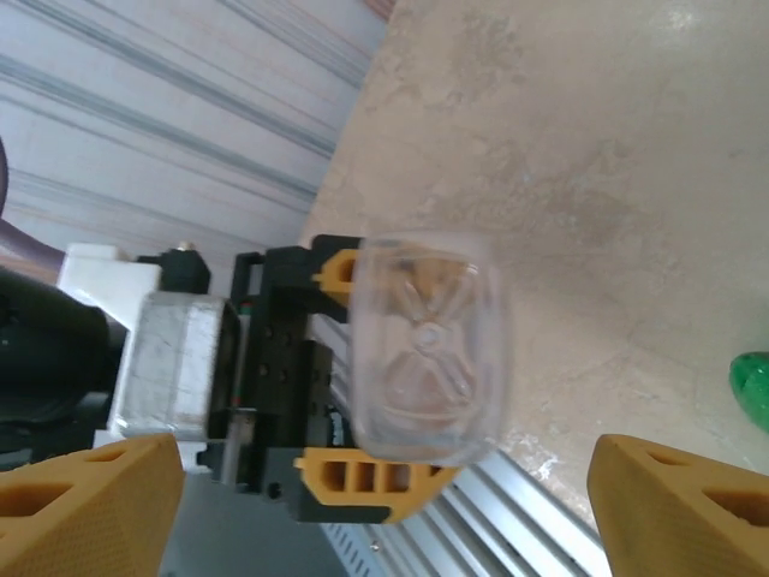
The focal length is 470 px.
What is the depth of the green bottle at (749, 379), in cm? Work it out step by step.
Real size ≈ 3.4 cm
Edges: (749, 352), (749, 416)
Apparent size = 416 - 352 = 64 px
Distance = focal length · real size / apparent size = 470 · 3.4 / 64 = 25.0 cm
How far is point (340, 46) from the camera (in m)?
0.69
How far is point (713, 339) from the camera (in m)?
0.29
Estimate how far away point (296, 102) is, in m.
0.69
